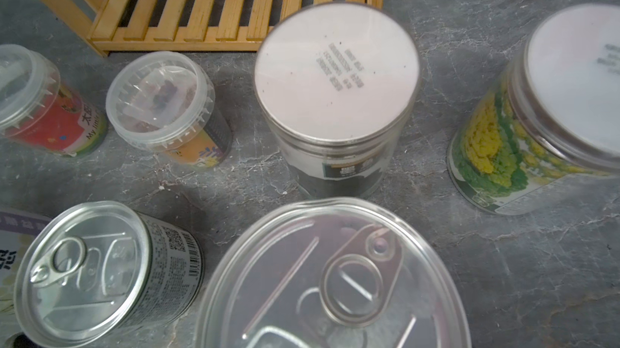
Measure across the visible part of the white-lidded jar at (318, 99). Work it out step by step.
True size ≈ 7.8 cm
Endpoints: (258, 101), (415, 98)
Size in the image = √((415 - 258)² + (101 - 98)²) = 157 px
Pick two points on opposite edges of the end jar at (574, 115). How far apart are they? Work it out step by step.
True size ≈ 8.3 cm
Endpoints: (541, 23), (598, 182)
Size in the image = √((598 - 541)² + (182 - 23)²) = 169 px
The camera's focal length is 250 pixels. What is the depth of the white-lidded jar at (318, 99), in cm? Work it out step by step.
Depth = focal length × true size / size in the image = 250 × 7.8 / 157 = 12.4 cm
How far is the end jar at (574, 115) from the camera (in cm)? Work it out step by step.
Depth = focal length × true size / size in the image = 250 × 8.3 / 169 = 12.3 cm
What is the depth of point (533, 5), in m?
0.268
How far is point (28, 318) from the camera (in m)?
0.136
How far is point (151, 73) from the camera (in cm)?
18.6
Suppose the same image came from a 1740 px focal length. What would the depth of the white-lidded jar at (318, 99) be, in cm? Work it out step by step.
Depth = focal length × true size / size in the image = 1740 × 7.8 / 157 = 86.4 cm
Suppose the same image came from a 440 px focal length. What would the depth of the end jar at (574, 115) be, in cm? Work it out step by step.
Depth = focal length × true size / size in the image = 440 × 8.3 / 169 = 21.6 cm
